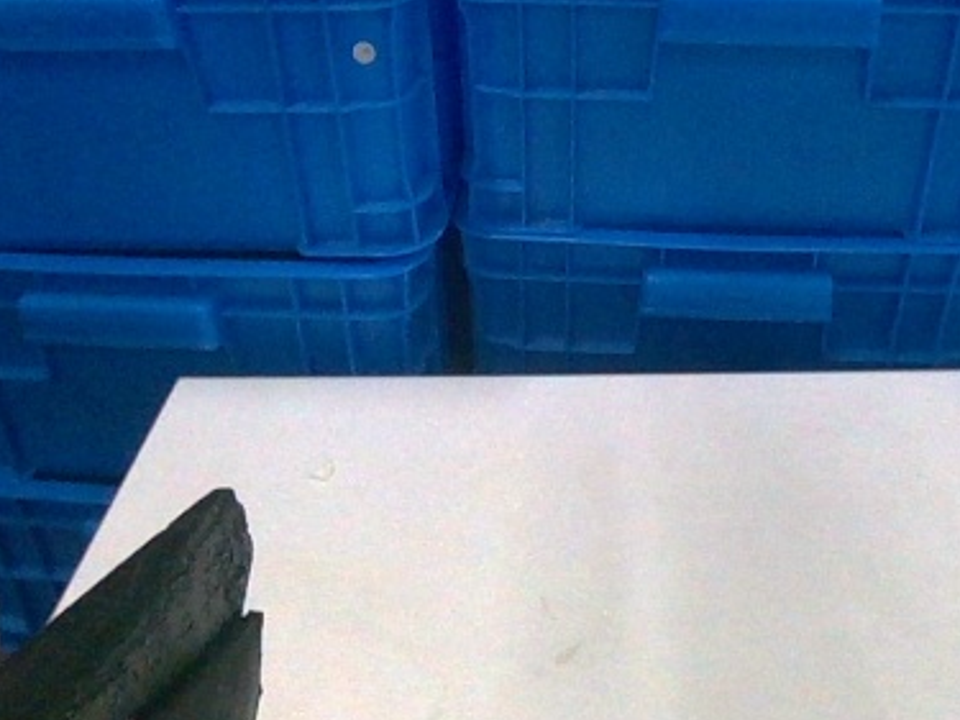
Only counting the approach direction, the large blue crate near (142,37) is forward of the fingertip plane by 377 mm.
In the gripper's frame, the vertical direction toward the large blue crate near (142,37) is down.
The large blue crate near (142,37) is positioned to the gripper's left.
